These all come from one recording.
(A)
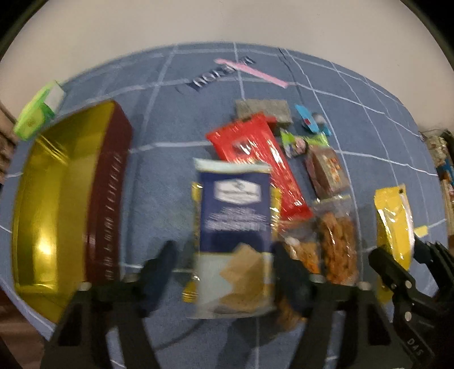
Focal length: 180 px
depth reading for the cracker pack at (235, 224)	115 mm
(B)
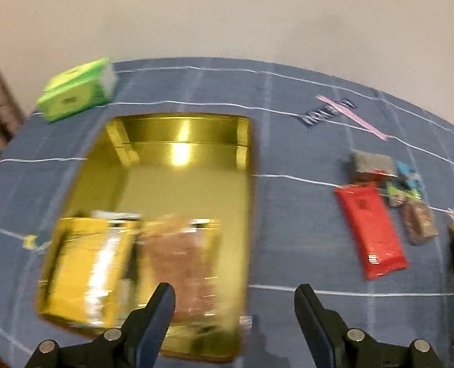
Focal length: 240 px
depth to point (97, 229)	197 mm
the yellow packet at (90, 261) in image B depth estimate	173 mm
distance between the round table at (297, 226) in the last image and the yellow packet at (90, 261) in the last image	200 mm
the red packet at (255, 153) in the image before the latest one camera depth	148 mm
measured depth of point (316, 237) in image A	139 mm
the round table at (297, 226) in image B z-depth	233 mm
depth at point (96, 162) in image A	115 mm
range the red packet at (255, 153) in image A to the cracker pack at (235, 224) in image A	68 mm
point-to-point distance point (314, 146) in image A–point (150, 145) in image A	178 mm
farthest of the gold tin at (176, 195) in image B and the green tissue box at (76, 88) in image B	the green tissue box
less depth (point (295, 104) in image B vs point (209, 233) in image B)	point (209, 233) in image B
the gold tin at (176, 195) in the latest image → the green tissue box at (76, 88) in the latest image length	278 mm
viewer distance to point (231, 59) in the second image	451 mm
